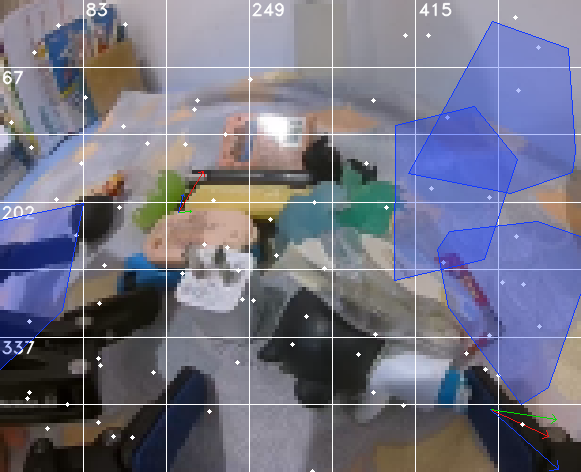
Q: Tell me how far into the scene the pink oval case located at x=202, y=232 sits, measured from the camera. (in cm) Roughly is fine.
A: about 13 centimeters
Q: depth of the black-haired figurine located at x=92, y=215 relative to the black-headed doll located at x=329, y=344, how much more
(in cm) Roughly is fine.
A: about 8 centimeters
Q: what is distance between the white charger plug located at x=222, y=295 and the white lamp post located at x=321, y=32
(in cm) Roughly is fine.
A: about 28 centimeters
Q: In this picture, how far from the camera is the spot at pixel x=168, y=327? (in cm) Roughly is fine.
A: about 13 centimeters
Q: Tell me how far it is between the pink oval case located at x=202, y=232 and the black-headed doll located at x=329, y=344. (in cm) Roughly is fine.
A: about 8 centimeters
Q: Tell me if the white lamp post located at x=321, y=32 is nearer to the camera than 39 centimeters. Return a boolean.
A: true
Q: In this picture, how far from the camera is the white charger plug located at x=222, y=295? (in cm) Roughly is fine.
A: about 11 centimeters
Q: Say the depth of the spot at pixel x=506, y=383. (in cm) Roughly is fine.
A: about 9 centimeters
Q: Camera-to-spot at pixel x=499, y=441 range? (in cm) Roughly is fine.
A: about 5 centimeters
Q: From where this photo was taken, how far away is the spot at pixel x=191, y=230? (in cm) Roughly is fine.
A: about 14 centimeters
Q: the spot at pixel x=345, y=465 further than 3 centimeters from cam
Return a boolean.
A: true
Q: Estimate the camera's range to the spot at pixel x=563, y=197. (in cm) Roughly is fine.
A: about 17 centimeters
